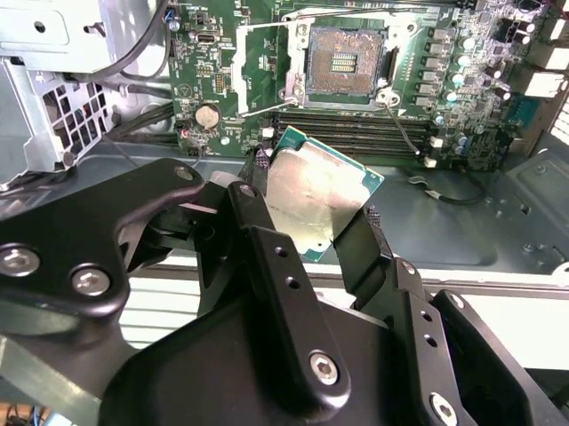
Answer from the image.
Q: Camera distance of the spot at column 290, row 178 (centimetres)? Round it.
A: 15 centimetres
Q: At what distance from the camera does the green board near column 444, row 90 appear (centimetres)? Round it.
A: 29 centimetres
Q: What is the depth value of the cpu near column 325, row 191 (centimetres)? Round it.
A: 15 centimetres
